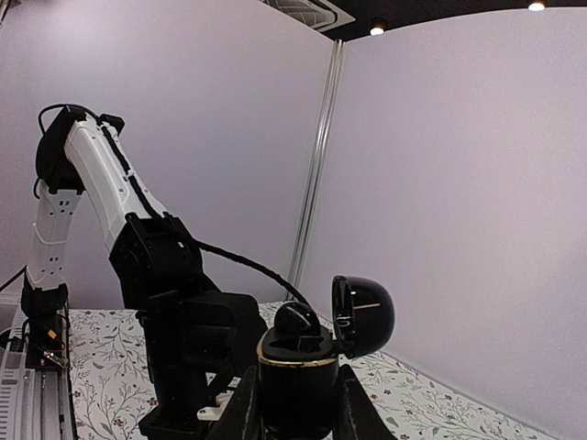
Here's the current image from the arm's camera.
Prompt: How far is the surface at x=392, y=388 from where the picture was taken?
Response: 57.9cm.

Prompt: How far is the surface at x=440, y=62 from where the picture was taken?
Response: 70.4cm.

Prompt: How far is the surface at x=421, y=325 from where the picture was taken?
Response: 70.0cm.

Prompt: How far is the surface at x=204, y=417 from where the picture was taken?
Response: 25.0cm.

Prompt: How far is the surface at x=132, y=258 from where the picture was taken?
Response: 24.6cm.

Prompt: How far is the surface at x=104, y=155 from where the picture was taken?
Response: 29.6cm.

